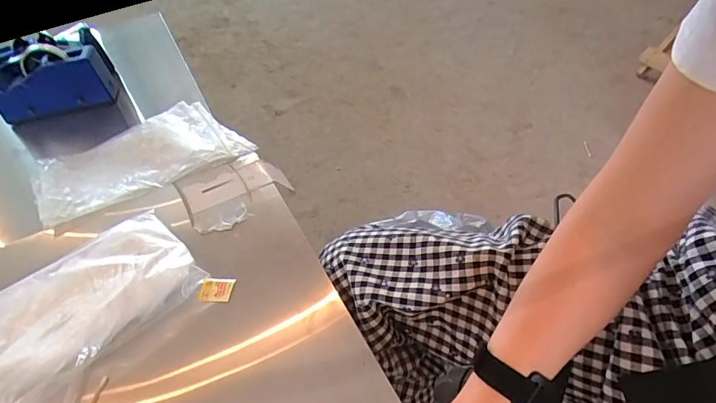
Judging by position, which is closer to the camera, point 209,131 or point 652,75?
point 209,131

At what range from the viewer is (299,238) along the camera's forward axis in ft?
1.870

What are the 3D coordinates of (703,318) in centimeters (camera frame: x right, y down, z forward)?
(27.3, 9.3, 33.3)

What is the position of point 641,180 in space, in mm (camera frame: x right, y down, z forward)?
(189, -14, 280)

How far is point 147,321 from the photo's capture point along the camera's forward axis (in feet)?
1.530

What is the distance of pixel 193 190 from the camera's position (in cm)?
62.6

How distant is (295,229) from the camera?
1.869ft

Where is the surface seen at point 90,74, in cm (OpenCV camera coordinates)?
(-50.7, -24.1, 80.0)

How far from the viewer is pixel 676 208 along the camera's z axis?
0.279m

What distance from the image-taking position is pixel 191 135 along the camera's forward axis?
720 millimetres

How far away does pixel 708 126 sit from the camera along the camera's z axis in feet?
0.804

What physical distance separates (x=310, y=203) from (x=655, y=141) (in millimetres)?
1113

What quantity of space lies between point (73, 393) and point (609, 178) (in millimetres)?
525

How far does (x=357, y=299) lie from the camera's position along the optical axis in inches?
18.06

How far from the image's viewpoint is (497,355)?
0.338 metres

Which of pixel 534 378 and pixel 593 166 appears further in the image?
pixel 593 166

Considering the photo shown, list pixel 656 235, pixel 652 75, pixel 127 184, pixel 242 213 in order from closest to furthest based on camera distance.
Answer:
pixel 656 235
pixel 242 213
pixel 127 184
pixel 652 75

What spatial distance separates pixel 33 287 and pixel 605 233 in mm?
594

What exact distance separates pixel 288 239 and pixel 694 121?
0.443 meters

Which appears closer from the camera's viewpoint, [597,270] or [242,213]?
[597,270]

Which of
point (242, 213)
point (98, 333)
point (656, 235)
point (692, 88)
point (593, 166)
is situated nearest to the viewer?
point (692, 88)

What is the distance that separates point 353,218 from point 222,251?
75.3 cm

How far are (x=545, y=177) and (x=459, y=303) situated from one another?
1038mm
